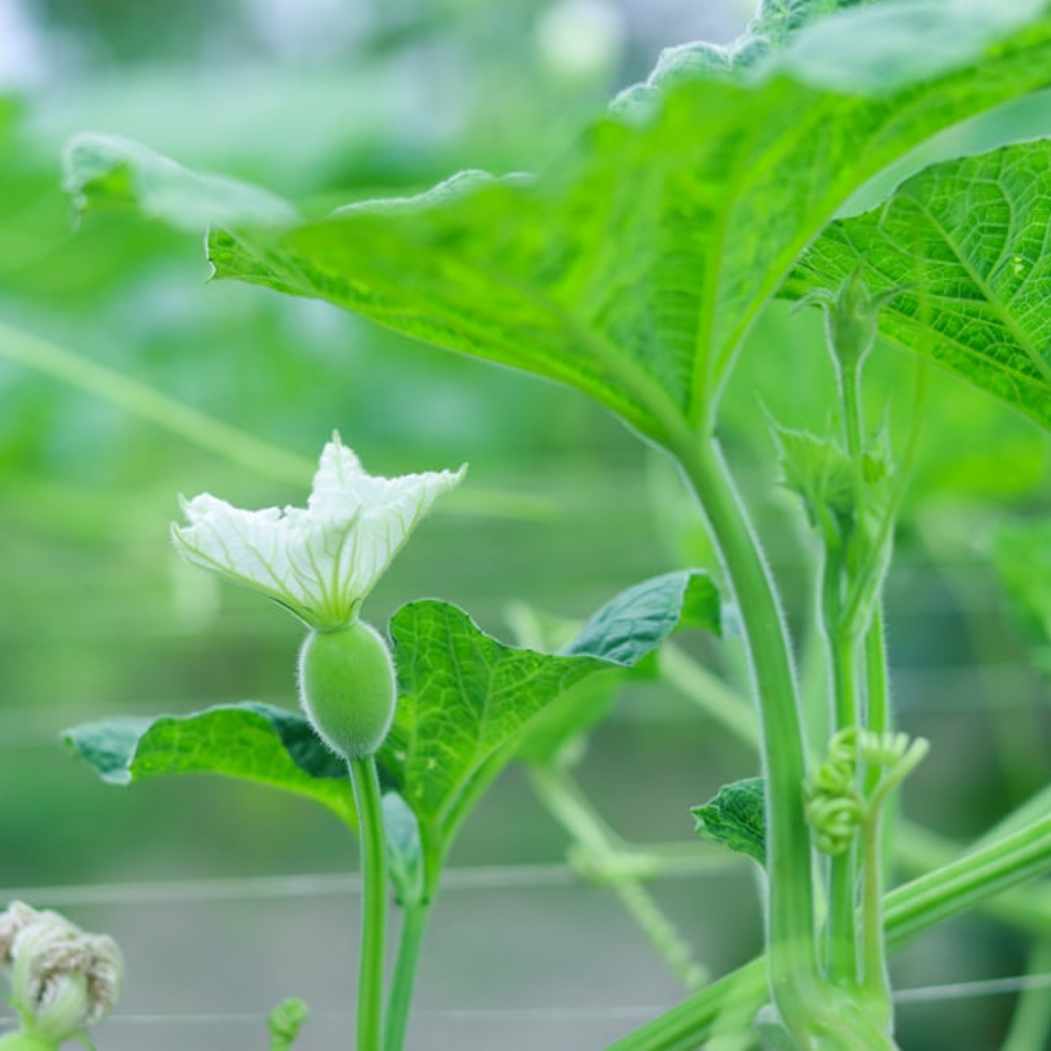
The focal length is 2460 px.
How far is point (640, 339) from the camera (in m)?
0.556
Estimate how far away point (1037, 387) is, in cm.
65.2
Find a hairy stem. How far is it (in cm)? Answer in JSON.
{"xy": [776, 738], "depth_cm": 56.4}
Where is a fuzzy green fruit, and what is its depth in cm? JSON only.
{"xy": [347, 688], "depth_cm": 57.6}
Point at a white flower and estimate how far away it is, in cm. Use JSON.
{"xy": [314, 535], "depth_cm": 56.4}
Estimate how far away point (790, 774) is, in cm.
56.4
